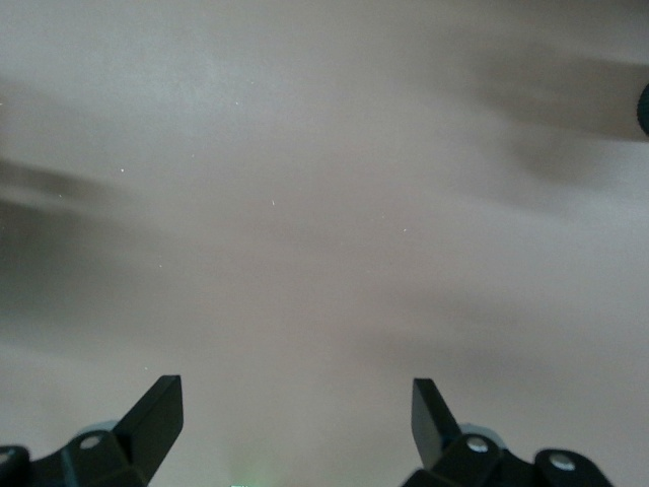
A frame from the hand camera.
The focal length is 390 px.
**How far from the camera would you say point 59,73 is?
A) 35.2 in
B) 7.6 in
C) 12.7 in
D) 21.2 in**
D)

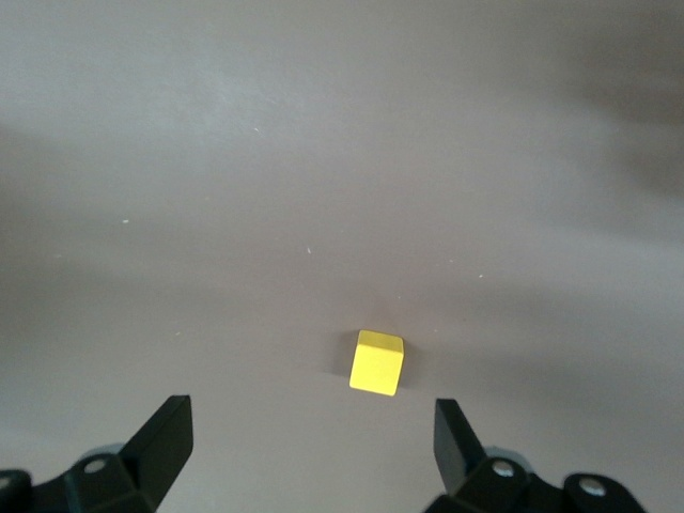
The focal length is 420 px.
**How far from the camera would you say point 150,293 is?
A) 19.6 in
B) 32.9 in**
A)

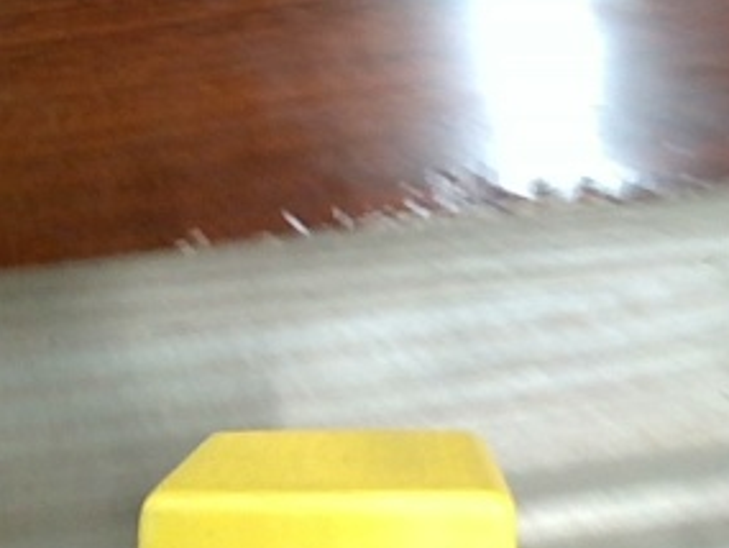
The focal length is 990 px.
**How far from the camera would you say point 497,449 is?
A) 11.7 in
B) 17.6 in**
A)

